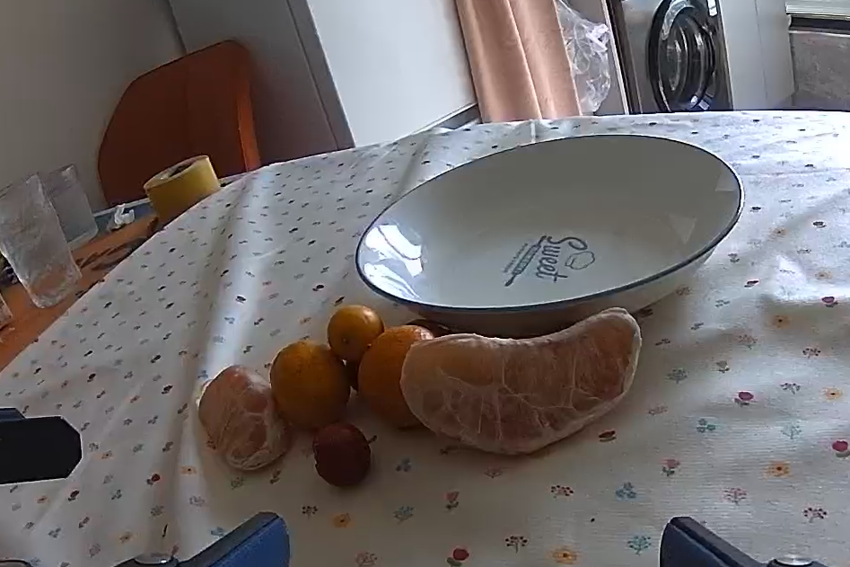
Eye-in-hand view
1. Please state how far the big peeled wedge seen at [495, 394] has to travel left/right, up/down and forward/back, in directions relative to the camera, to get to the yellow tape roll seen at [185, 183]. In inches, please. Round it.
Left by 12 inches, then up by 8 inches, then forward by 16 inches
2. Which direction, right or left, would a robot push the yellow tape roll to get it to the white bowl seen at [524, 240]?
Right
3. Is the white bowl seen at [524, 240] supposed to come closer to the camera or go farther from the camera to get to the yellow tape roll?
Farther
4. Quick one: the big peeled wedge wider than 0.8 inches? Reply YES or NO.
YES
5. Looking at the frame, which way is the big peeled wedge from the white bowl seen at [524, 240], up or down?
Down
